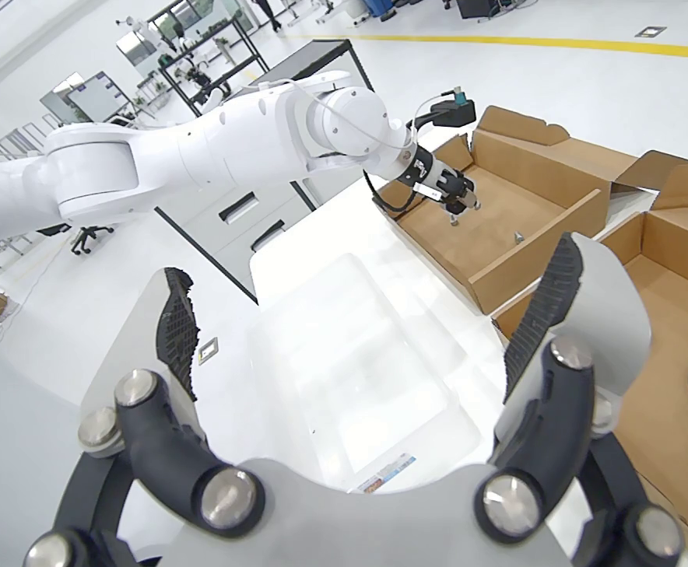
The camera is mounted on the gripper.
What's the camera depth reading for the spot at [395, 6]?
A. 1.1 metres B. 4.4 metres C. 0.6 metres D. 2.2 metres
B
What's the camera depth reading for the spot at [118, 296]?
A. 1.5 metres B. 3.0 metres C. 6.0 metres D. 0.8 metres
B
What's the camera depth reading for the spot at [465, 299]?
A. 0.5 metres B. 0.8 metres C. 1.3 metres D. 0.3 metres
A
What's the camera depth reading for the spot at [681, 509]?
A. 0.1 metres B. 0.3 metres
B
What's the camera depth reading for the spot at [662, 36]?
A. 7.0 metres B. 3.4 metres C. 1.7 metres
C
